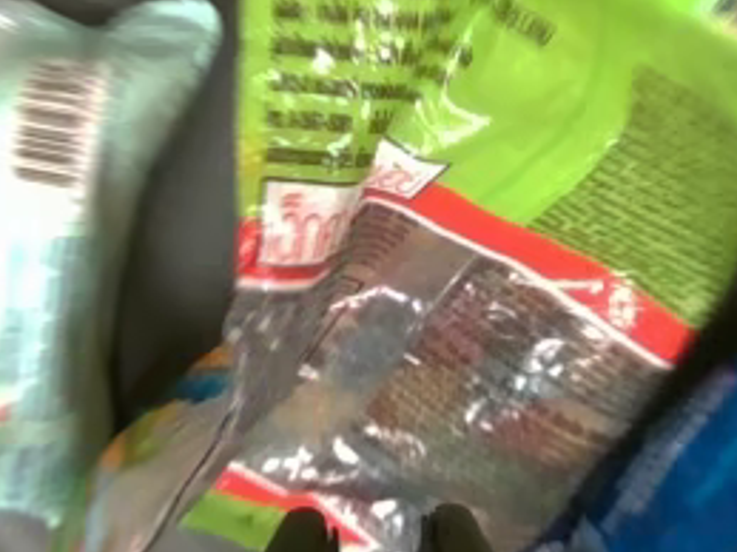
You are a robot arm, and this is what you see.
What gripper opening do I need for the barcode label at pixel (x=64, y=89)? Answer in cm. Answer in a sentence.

The barcode label at pixel (x=64, y=89) has a width of 1.6 cm.

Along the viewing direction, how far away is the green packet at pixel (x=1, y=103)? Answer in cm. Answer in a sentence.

Seen from the camera, the green packet at pixel (x=1, y=103) lies at a depth of 18.4 cm.

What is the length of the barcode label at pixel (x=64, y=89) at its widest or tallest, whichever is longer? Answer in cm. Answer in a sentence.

The estimate for the length of the barcode label at pixel (x=64, y=89) is 2.5 cm.

